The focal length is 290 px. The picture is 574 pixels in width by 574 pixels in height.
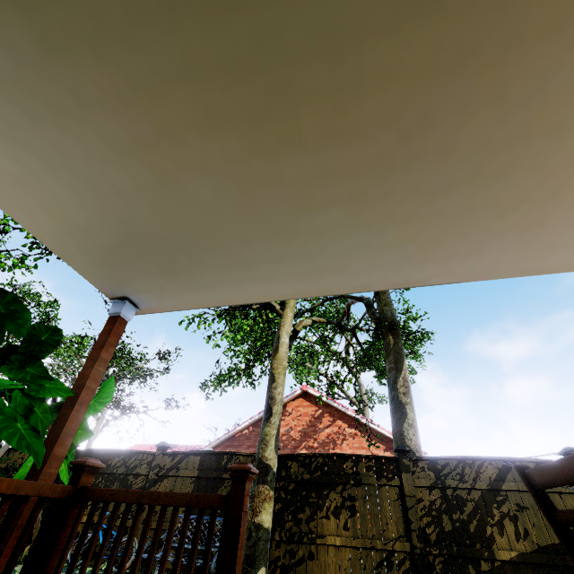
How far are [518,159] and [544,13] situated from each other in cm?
67

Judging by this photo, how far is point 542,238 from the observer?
2.08 metres

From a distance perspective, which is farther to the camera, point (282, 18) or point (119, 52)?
point (119, 52)

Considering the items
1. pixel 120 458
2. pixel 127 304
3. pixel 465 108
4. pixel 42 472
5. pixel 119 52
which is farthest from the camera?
pixel 120 458

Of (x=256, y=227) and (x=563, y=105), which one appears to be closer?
(x=563, y=105)

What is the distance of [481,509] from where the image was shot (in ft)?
18.1

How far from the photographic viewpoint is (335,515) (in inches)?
235

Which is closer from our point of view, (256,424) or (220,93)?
(220,93)

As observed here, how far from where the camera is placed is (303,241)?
2238 millimetres

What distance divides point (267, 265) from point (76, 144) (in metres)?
1.49

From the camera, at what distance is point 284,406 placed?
16.0 m

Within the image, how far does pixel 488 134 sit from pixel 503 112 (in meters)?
0.11

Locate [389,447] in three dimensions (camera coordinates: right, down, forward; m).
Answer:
(4.89, 7.63, 13.67)

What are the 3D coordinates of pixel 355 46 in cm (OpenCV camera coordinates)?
(31, -109, 130)

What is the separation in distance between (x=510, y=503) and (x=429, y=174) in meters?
6.96

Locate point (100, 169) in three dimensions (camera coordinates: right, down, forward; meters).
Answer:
(-1.20, -0.76, 1.85)

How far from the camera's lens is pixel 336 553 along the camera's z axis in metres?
5.61

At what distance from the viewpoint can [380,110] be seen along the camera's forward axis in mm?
1498

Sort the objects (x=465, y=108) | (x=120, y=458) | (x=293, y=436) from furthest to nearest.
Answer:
(x=293, y=436)
(x=120, y=458)
(x=465, y=108)

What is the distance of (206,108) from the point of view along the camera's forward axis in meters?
1.53

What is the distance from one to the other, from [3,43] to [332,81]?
1.58 metres

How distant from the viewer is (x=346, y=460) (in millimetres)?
6535

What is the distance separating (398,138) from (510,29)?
0.57 meters
